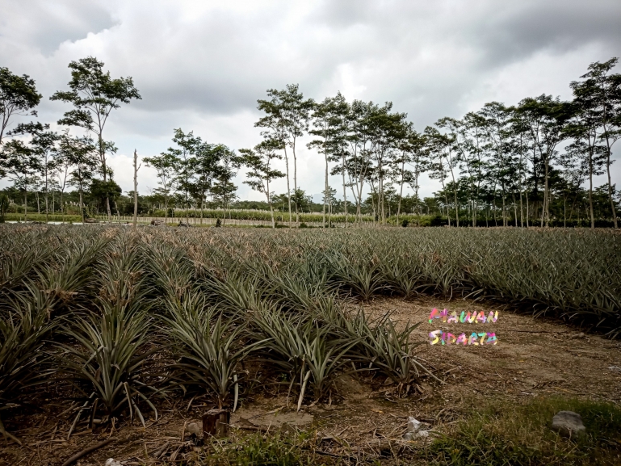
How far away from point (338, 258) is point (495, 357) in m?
3.54

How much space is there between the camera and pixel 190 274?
452 cm

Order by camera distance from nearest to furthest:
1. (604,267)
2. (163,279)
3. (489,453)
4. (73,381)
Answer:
(489,453)
(73,381)
(163,279)
(604,267)

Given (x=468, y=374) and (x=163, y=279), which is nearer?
(x=468, y=374)

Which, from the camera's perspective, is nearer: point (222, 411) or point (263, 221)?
point (222, 411)

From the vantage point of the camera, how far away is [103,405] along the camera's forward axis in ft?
6.18

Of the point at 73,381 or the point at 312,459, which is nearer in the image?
the point at 312,459

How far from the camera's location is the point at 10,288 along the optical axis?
368 centimetres

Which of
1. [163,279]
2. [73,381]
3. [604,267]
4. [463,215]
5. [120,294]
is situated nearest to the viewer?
[73,381]

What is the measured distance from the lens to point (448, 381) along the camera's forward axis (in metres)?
2.39

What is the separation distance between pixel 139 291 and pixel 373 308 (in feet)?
9.78

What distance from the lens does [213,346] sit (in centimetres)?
213

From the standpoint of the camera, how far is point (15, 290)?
385 centimetres

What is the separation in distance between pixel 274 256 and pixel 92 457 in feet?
14.7

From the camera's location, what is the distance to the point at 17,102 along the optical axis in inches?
835

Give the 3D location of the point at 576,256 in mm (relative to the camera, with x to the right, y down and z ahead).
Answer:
(4870, 428, 6139)

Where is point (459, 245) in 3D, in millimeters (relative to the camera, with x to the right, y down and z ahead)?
(3481, 282, 7825)

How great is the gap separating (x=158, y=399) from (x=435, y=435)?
1.62 m

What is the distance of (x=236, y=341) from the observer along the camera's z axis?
9.57 feet

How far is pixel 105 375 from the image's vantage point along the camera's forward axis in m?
1.84

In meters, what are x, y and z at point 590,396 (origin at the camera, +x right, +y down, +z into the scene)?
(1.76, 1.03, 2.11)

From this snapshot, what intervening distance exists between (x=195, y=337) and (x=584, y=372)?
9.41ft

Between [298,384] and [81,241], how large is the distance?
679cm
